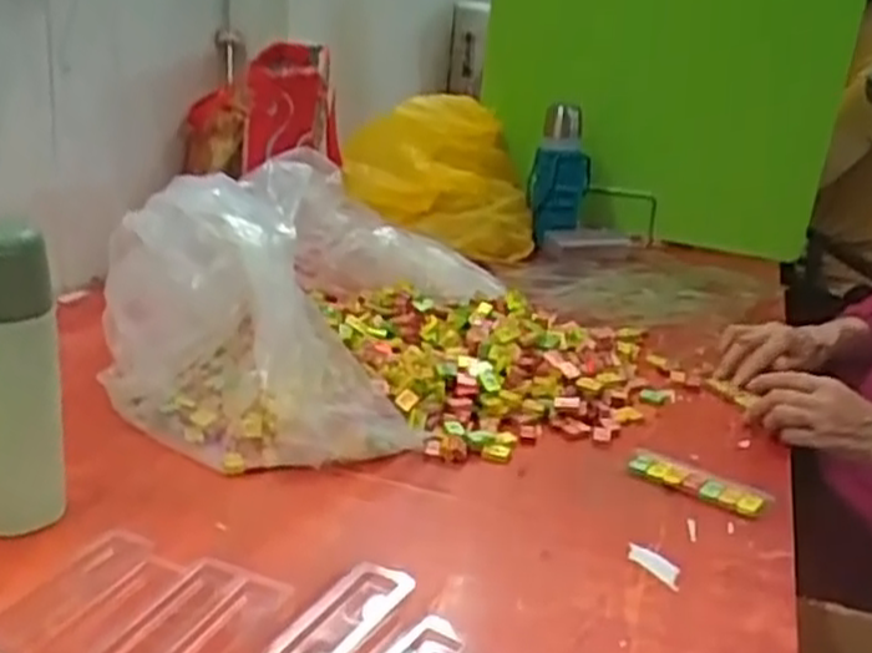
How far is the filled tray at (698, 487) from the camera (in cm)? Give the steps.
Endpoints: (629, 459), (764, 508)
Actual span ≈ 12.9 cm
Span in the image = √((764 − 629)² + (508 − 459)²) = 144 px
Focal length ≈ 930 px
Depth = focal length × actual span ÷ span in the image = 930 × 12.9 ÷ 144 = 83.3 cm
